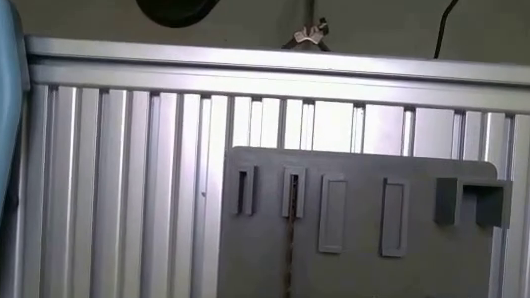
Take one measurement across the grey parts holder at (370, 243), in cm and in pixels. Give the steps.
Physical span ≈ 20.7 cm
Edge pixels: (218, 278), (487, 294)
Span in pixels = √((487 - 218)² + (294 - 278)²) = 269 px
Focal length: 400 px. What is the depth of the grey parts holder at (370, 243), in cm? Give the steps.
Distance from the camera = focal length × physical span / span in pixels = 400 × 20.7 / 269 = 30.8 cm
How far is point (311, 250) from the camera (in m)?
0.301
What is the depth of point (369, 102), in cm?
30.6
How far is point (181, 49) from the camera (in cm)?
30.2
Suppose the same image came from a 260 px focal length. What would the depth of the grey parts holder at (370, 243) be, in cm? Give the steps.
Distance from the camera = focal length × physical span / span in pixels = 260 × 20.7 / 269 = 20.0 cm
